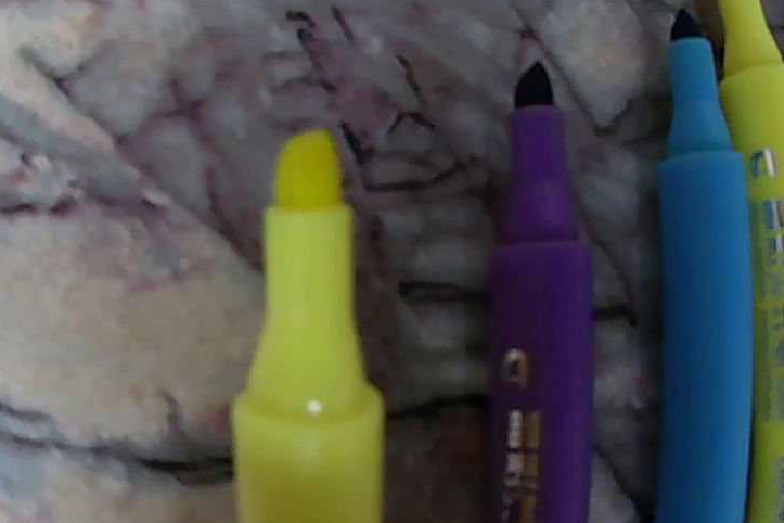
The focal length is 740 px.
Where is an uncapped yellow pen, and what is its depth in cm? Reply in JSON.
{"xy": [307, 394], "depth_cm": 6.7}
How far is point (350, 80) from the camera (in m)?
0.11
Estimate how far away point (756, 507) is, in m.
0.09
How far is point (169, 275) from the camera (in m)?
0.10
